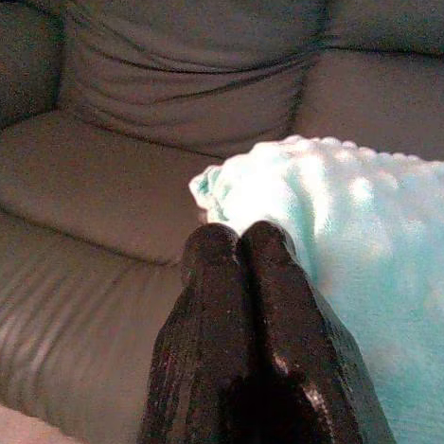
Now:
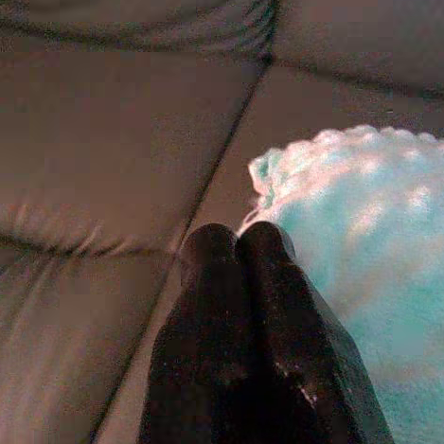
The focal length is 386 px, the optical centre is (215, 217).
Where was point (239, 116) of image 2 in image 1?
hidden
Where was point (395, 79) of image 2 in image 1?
hidden
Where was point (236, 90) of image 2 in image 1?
hidden
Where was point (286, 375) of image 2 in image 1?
on the gripper
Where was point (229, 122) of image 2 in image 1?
hidden
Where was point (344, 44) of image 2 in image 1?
hidden
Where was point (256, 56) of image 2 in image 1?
hidden
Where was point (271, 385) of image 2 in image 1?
on the gripper
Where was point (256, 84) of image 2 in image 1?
hidden
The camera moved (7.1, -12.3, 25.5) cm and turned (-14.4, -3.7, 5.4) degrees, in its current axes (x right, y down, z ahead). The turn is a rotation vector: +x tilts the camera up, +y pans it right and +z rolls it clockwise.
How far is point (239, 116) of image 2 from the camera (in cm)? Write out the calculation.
Match in image 1: hidden, so can't triangulate
Estimated depth: about 43.5 cm
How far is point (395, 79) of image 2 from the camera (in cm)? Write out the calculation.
Match in image 1: hidden, so can't triangulate
Estimated depth: about 42.7 cm
